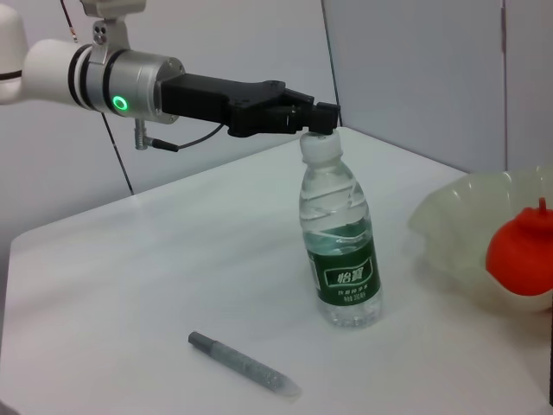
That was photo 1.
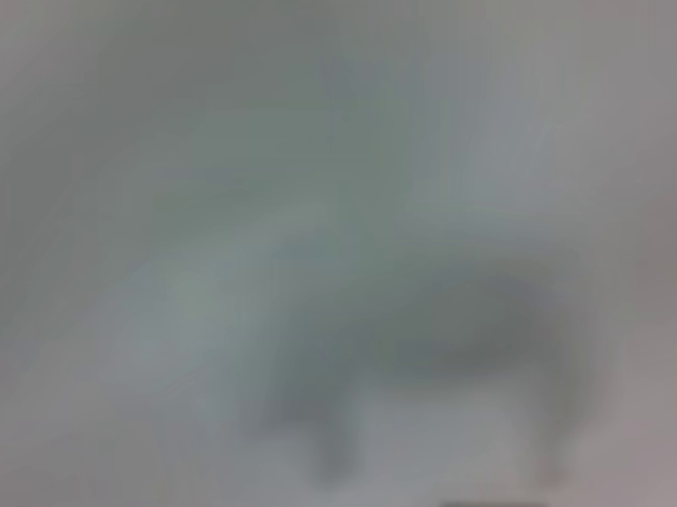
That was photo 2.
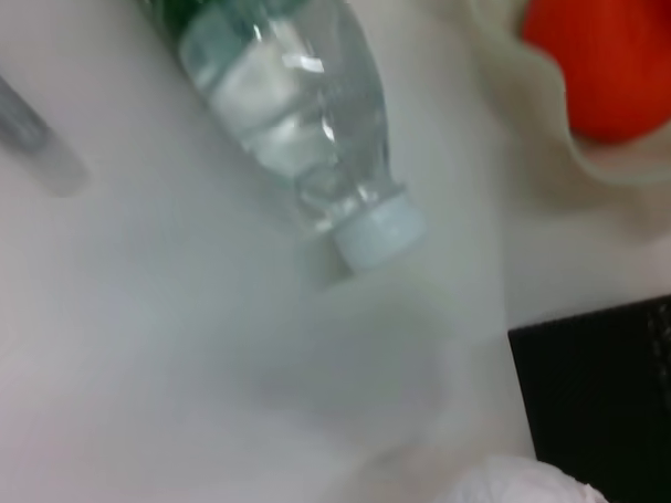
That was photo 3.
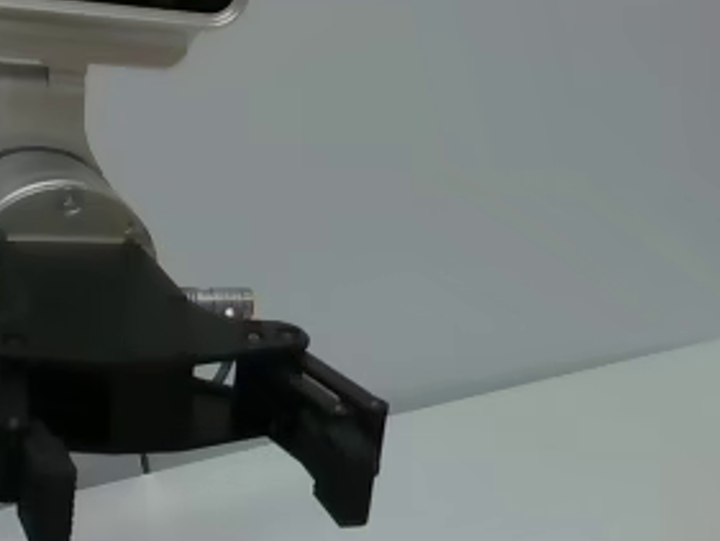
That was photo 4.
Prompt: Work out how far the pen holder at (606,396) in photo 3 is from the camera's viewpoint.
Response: approximately 0.23m

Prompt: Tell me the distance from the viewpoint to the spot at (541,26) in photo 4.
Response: approximately 0.90m

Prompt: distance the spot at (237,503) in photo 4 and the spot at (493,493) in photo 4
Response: approximately 0.14m

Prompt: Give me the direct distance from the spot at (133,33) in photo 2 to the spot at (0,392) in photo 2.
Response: approximately 0.12m

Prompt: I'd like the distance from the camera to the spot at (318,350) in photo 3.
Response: approximately 0.25m

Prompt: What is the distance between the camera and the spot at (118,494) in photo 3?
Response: approximately 0.22m

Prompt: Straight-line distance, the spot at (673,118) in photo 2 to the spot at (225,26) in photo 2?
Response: approximately 0.14m

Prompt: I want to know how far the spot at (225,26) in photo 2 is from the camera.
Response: approximately 0.24m

